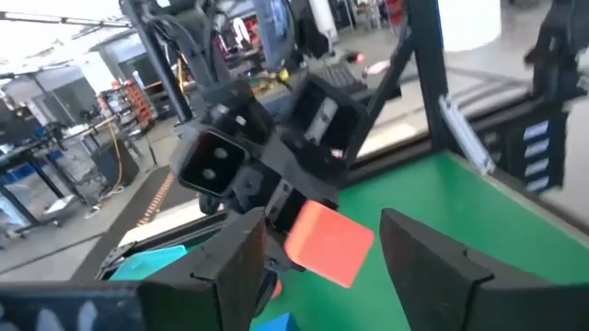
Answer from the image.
How far is the held cube located at (329,243) beyond where the jaws currently end, along the gripper axis?
Answer: 0.020 m.
Is the held cube located at (329,243) higher or lower than the gripper's aim point in the wrist camera, and by what distance?
Answer: 0.024 m down.
Work out how far left or right the held cube located at (329,243) is from the claw.
Answer: 0.004 m to the right.
